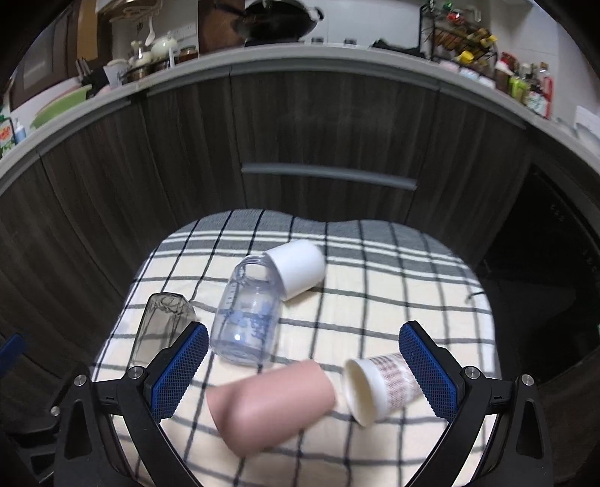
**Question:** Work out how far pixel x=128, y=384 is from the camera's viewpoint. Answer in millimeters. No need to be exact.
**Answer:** 54 mm

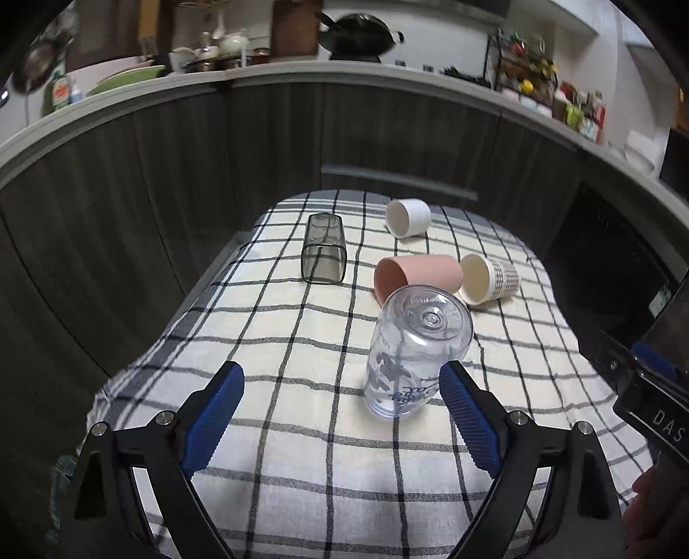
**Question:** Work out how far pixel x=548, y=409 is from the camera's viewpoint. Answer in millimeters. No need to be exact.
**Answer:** 224 mm

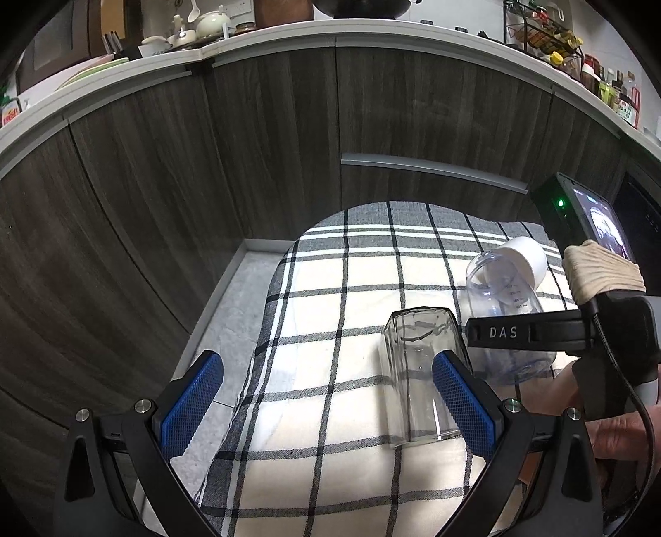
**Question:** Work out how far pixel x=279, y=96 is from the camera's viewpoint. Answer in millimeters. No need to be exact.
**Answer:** 523 mm

